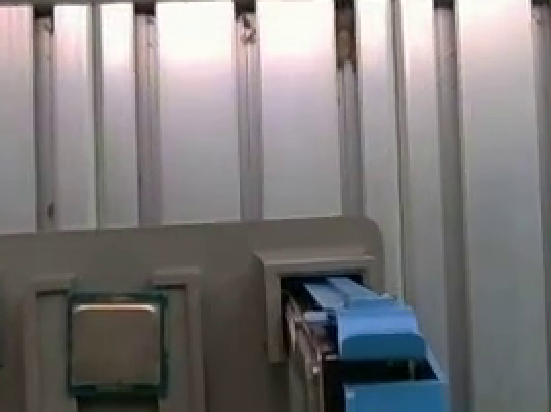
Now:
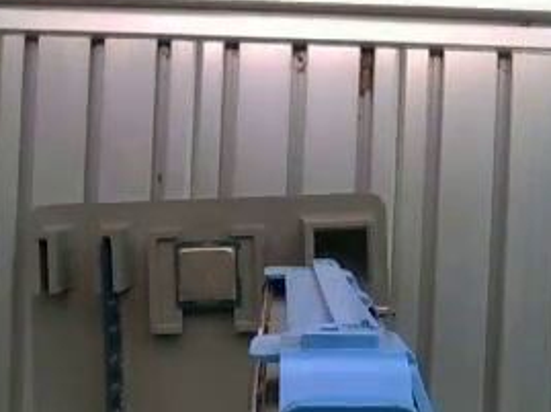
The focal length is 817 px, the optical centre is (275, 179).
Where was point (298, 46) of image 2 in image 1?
[242, 4]
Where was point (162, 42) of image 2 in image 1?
[40, 9]
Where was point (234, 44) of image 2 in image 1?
[148, 6]
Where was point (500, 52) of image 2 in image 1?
out of view
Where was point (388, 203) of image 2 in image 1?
[389, 231]
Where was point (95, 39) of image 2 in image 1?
out of view
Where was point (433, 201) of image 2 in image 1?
[456, 217]
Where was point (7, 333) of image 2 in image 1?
out of view
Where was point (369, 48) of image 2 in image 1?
out of view
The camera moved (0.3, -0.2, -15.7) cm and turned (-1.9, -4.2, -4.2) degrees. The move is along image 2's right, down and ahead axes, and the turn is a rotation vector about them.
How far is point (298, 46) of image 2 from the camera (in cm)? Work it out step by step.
Same point in image 1: (242, 4)
Lens distortion: small
Without the rotation = (242, 4) rotated by (1.9, 4.2, 4.2) degrees = (316, -24)
Disparity in y = -24 − 46 = -70 px
Pixels from centre = -24 − 179 = -203 px
Depth = (focal length × move down − pixels from centre × move ahead) / disparity = (817 × (-0.2) − (-203) × (-15.7)) / (-70) = (-163.4 − 3187.1) / (-70) = -3350.5 / (-70) = 47.9 cm
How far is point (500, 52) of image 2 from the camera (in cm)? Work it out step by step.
Same point in image 1: out of view, so can't triangulate
Estimated depth ≈ 48.0 cm
